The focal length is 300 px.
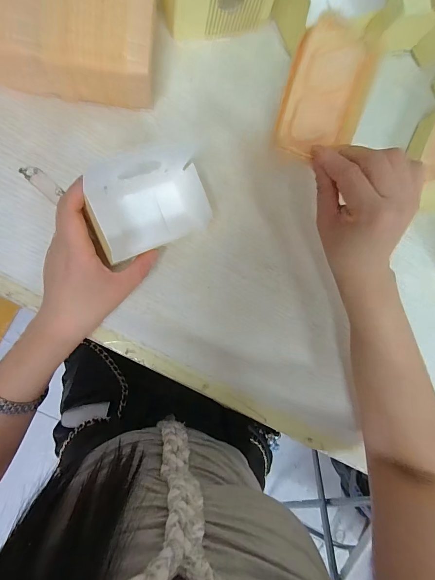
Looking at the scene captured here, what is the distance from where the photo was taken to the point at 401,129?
0.37 meters

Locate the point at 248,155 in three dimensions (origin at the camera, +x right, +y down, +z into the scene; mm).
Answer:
(35, -151, 342)

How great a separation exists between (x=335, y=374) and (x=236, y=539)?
0.667 feet

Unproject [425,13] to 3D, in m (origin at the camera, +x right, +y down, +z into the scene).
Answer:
(0.212, -0.282, 0.308)

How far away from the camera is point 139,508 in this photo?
217 mm

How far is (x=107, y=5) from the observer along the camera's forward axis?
252 millimetres

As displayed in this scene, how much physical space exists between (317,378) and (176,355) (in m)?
0.17

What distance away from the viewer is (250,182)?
0.34 metres

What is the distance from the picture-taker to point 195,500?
0.23 m

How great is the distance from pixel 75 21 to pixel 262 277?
0.934 ft

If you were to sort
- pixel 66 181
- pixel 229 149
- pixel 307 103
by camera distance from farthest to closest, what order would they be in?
pixel 229 149
pixel 66 181
pixel 307 103

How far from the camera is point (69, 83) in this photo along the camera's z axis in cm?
26.5

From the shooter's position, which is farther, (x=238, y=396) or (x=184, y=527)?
(x=238, y=396)

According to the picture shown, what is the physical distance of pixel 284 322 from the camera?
0.35m

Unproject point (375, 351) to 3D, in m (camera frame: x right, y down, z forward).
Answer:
(0.149, 0.058, 0.285)

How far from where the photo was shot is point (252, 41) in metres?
0.33

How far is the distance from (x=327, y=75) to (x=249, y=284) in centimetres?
20.4

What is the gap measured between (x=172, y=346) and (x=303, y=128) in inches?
9.76

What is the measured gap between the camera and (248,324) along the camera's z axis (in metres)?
0.35

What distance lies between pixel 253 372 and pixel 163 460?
0.426ft

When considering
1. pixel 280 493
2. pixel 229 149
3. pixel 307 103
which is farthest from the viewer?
pixel 280 493

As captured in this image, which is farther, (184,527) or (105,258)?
(105,258)
